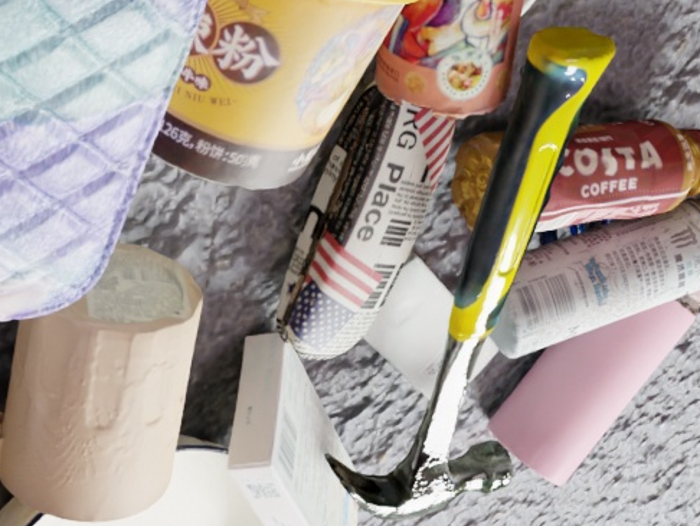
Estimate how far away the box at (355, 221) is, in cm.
69.3
